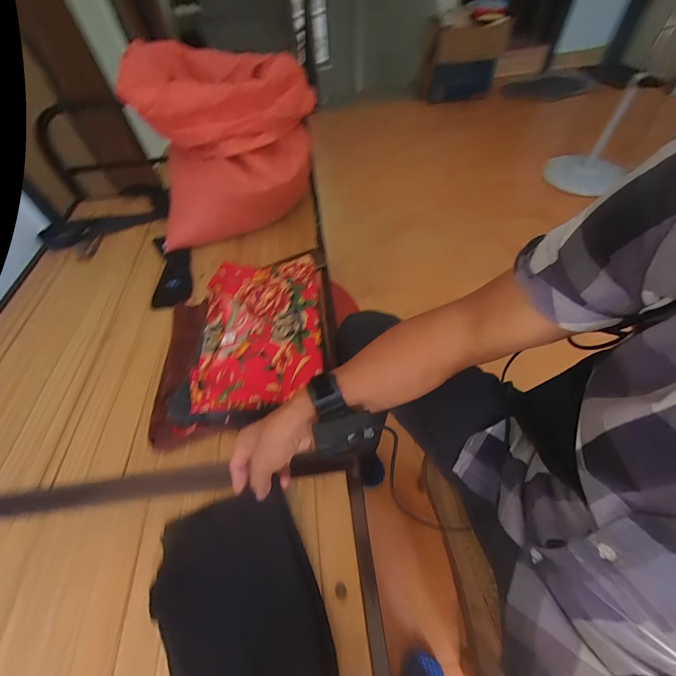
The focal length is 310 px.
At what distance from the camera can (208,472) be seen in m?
0.48

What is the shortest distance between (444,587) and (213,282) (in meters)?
0.82

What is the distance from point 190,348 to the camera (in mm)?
624

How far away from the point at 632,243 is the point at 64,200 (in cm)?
134.8

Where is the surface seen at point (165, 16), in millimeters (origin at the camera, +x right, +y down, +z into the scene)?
(-1056, -1970, 1895)

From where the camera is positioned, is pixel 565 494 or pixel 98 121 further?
pixel 98 121

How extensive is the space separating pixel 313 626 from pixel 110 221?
107.7 cm

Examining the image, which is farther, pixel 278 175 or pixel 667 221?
pixel 278 175

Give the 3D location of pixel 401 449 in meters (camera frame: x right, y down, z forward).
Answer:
(0.189, 0.331, 0.918)

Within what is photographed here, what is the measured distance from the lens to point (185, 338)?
63.4 cm

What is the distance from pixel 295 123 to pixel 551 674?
93.8cm

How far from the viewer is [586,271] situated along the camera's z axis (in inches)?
9.13

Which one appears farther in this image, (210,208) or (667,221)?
(210,208)

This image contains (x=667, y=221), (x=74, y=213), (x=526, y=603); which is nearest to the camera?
(x=667, y=221)

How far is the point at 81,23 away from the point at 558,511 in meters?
2.03

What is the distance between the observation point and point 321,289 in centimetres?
69.7

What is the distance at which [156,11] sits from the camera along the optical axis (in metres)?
1.76

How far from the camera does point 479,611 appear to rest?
468 mm

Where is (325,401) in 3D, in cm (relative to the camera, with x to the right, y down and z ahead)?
(-1.4, 7.4, 36.2)

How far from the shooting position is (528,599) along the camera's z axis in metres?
0.32

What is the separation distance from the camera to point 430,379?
1.227ft

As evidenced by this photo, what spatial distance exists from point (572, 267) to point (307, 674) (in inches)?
18.62

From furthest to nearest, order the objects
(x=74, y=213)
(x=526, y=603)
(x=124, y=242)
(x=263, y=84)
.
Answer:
1. (x=74, y=213)
2. (x=124, y=242)
3. (x=263, y=84)
4. (x=526, y=603)
